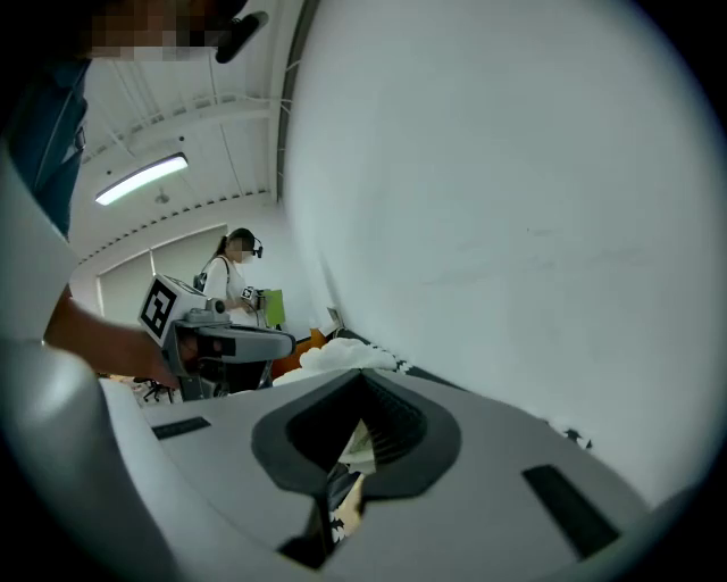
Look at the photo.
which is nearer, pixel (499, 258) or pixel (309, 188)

pixel (499, 258)

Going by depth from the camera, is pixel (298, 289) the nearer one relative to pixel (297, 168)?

no

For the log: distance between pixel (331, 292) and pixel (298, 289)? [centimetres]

roughly 185.7 cm

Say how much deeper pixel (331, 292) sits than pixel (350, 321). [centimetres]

roughly 22.7 cm

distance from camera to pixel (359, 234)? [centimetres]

roughly 67.9 cm

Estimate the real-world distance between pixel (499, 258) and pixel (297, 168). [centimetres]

roughly 170.8 cm

